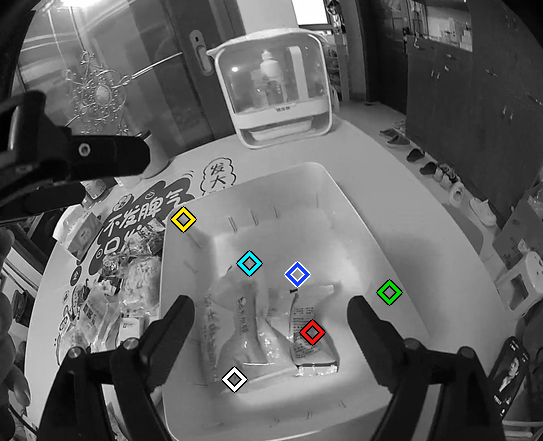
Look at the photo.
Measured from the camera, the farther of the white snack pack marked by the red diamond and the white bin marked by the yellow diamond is the white bin.
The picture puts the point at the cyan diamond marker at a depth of 274 millimeters.
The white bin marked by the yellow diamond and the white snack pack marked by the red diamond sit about 248 millimeters from each other.
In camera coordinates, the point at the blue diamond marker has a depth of 295 millimeters.
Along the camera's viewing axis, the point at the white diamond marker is 184 millimeters out.
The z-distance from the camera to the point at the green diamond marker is 190 millimeters.
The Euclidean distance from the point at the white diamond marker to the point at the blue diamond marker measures 161 millimeters.
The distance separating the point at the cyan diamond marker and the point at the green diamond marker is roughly 169 millimeters.
